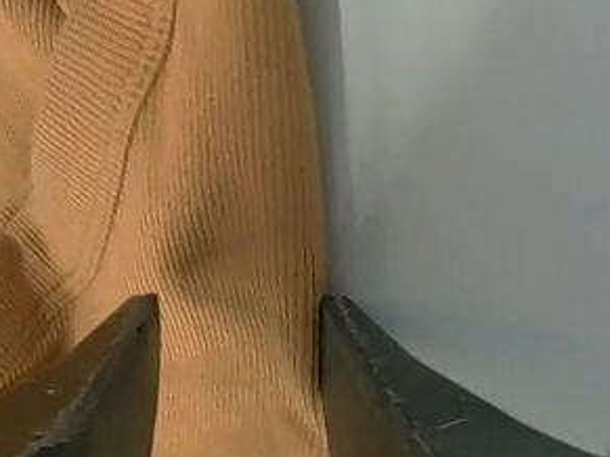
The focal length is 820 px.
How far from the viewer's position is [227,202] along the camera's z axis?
153 mm

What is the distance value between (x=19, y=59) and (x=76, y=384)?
105 millimetres

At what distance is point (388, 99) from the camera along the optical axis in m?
0.140

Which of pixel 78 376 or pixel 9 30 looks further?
pixel 9 30

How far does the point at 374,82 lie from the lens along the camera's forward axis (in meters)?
0.141

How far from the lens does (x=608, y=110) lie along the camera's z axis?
0.121m

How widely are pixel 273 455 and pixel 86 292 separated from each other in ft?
0.191

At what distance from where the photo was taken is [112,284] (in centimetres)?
17.5

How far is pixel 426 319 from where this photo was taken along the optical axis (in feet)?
0.490

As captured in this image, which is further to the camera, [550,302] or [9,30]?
[9,30]

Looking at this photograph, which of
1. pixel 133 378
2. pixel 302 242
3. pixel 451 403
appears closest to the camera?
pixel 451 403

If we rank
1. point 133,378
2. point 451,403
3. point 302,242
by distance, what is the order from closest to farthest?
point 451,403 → point 133,378 → point 302,242

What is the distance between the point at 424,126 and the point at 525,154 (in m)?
0.018

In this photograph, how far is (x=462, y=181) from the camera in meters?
0.138

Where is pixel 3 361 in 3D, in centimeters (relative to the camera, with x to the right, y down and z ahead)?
(-7.9, 3.5, 19.9)

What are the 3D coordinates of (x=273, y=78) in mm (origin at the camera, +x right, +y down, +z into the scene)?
(-6, -28, 146)

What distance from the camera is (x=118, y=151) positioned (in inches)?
6.43

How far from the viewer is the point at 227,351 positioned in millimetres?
161

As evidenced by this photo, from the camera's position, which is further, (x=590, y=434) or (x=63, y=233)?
(x=63, y=233)

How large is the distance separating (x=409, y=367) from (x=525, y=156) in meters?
0.041

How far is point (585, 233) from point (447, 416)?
1.94 inches

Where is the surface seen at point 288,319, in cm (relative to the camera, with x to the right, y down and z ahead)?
(-0.4, 1.8, 15.7)

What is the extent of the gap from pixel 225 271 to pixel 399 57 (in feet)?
0.176
